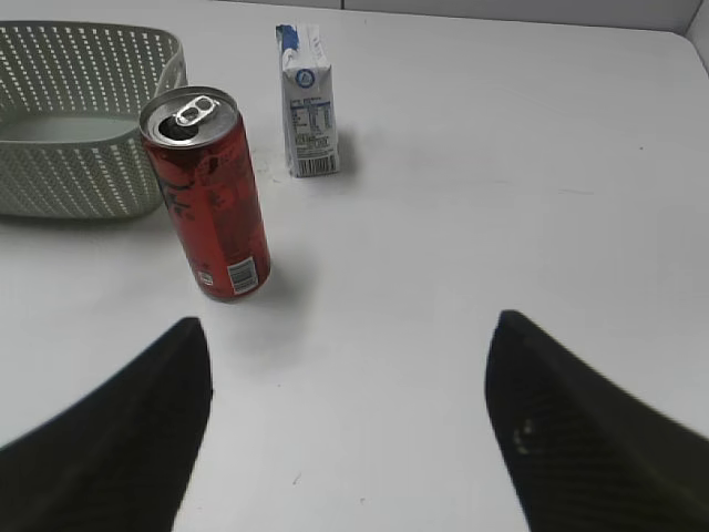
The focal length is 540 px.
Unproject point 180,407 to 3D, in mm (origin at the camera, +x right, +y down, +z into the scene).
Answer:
(-32, 29, 99)

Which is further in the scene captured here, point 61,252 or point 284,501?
point 61,252

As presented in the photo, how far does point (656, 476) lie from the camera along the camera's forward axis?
2.55 inches

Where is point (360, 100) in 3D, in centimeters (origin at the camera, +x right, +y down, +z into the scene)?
(0.4, -14.4, 54.0)

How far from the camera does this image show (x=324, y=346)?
363 mm

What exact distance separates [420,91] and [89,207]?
32.5cm

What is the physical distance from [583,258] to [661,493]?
373mm

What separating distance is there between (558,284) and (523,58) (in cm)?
29.9

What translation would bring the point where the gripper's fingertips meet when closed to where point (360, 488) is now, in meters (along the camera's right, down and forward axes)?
(0.003, 0.110, 0.185)

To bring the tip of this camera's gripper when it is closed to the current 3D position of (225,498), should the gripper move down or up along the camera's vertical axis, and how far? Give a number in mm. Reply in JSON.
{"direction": "down", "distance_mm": 114}

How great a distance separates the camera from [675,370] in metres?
0.350

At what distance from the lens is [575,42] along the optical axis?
0.603 meters

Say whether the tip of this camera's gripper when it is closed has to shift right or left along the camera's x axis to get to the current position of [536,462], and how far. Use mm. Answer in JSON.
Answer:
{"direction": "right", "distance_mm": 34}

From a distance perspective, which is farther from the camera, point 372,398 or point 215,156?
point 372,398

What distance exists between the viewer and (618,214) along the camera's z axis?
17.25 inches

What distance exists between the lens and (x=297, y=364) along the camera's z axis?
355 millimetres

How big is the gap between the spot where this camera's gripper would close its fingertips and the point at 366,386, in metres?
0.232

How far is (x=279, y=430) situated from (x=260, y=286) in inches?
4.24

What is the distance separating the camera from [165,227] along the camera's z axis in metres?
0.432

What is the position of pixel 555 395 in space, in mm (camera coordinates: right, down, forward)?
(33, 25, 91)

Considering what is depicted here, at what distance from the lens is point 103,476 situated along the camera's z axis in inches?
2.69

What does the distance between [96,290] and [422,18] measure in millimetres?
469

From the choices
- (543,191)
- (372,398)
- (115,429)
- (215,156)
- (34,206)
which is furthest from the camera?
(543,191)

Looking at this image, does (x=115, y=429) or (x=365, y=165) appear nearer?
(x=115, y=429)

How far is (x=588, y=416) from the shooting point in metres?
0.081

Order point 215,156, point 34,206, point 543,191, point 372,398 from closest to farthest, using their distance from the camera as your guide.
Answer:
point 215,156 → point 372,398 → point 34,206 → point 543,191

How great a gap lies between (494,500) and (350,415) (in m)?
0.093
